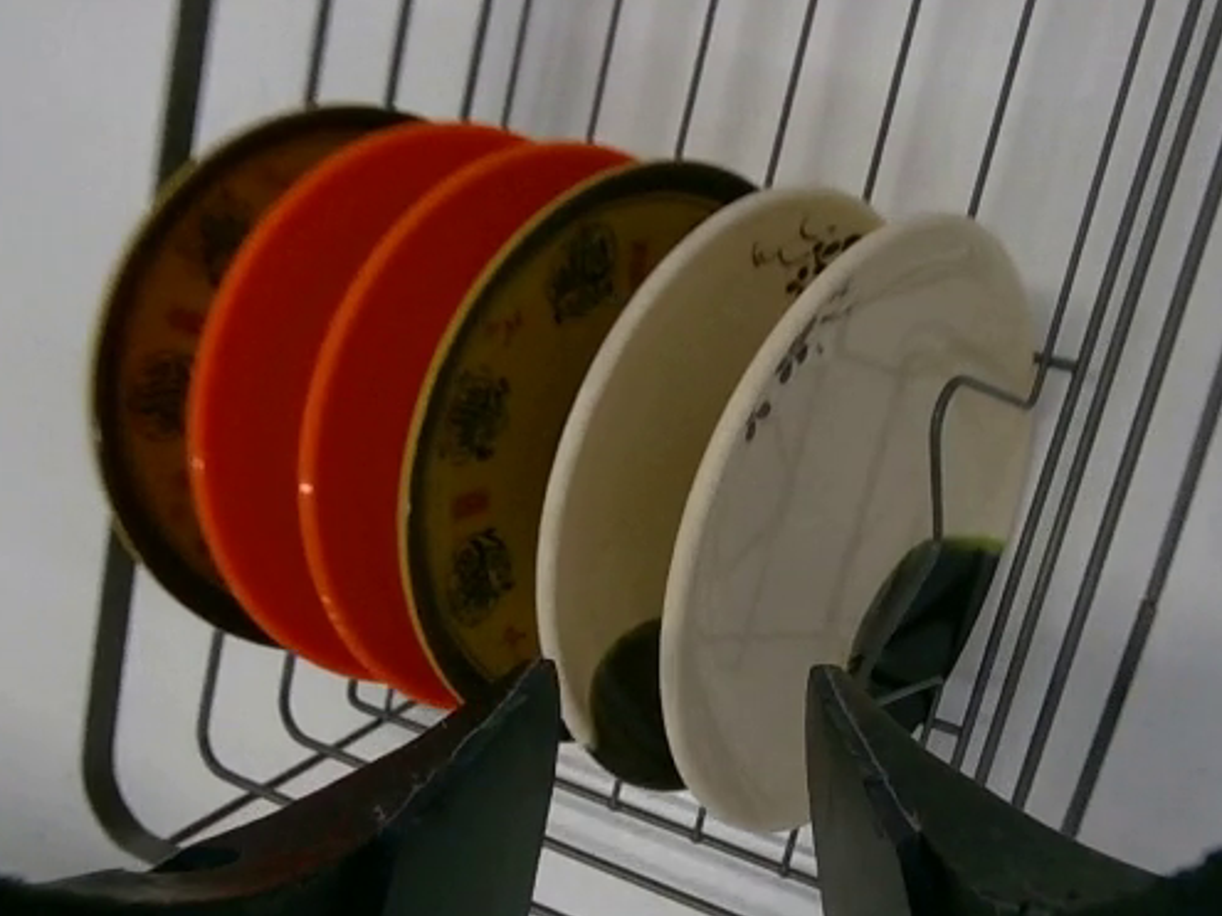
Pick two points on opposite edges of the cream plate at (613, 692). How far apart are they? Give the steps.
Physical size ~ 12.9 cm
Edges: (576, 736), (770, 190)
Size in pixels = sqrt((770 - 576)**2 + (736 - 190)**2) = 579 px
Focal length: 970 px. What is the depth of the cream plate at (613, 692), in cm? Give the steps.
Depth = focal length * physical size / size in pixels = 970 * 12.9 / 579 = 21.6 cm
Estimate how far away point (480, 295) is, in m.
0.19
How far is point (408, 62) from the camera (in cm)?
33.6
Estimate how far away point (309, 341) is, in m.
0.20
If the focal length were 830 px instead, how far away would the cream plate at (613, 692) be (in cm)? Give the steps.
Depth = focal length * physical size / size in pixels = 830 * 12.9 / 579 = 18.5 cm
